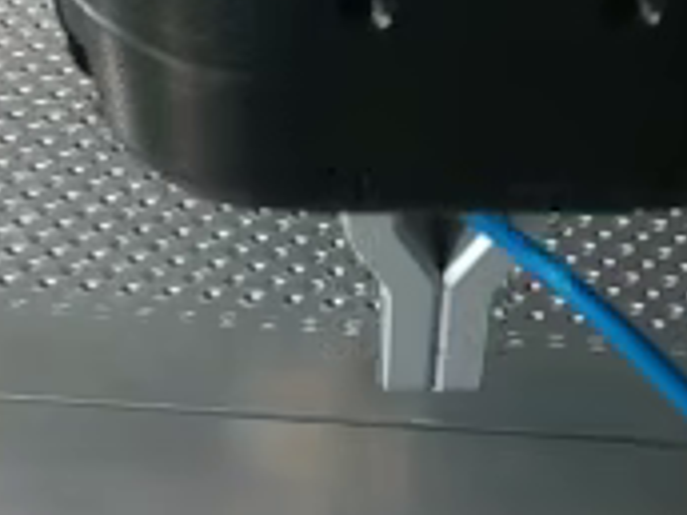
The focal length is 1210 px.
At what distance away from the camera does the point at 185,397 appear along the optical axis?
547 mm

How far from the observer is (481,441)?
0.543 m

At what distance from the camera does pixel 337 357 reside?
1.868ft

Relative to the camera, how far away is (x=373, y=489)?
521mm

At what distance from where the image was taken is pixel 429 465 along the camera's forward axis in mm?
532

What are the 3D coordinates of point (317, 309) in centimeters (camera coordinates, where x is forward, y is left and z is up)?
(58.9, 1.3, -2.5)

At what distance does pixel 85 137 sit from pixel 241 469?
229mm

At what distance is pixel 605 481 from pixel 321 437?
0.127 m

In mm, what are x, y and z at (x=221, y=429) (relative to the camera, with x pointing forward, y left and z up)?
(537, 54, -76)

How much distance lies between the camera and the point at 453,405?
55.5 cm

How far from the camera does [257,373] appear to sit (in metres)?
0.560

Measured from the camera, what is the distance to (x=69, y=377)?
550 mm

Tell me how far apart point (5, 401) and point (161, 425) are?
7.0 centimetres

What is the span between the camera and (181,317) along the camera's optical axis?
57.9cm

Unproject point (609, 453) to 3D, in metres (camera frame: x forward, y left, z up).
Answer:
(0.544, -0.120, -0.088)
